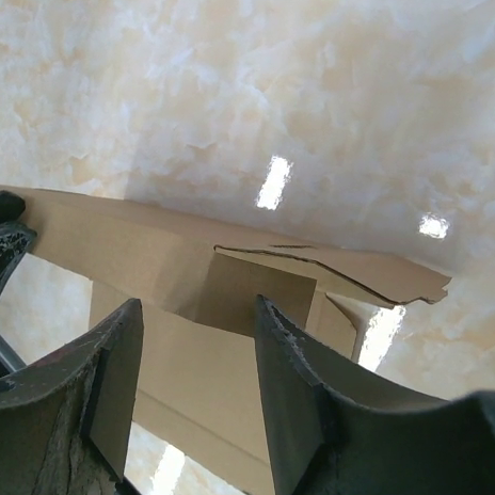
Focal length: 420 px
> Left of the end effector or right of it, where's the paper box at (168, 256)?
left
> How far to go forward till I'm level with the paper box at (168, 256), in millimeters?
23
